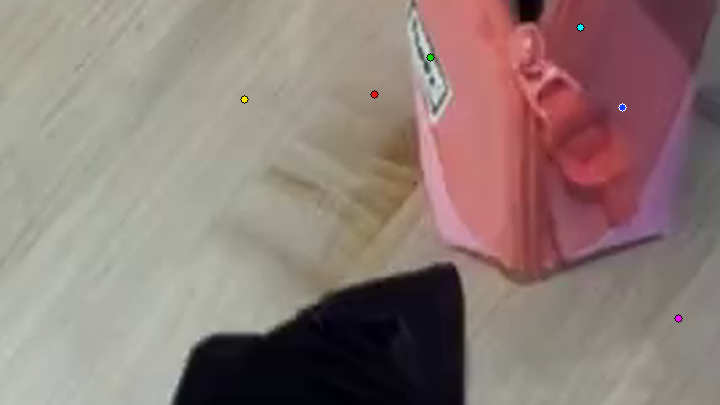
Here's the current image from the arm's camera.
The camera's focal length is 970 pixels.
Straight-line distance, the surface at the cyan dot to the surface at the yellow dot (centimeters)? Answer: About 14.3 cm, straight-line.
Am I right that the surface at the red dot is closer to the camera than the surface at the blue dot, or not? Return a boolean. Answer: False
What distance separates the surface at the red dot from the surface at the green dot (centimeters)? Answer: Somewhere around 5.3 cm.
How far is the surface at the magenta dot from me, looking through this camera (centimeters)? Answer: Close to 30.4 cm.
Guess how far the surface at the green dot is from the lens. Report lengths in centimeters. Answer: The surface at the green dot sits about 29.0 cm away.
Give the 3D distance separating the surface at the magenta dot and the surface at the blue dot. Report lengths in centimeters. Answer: My estimate is 8.4 cm.
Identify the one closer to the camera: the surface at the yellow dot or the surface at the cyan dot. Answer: The surface at the cyan dot, it seems.
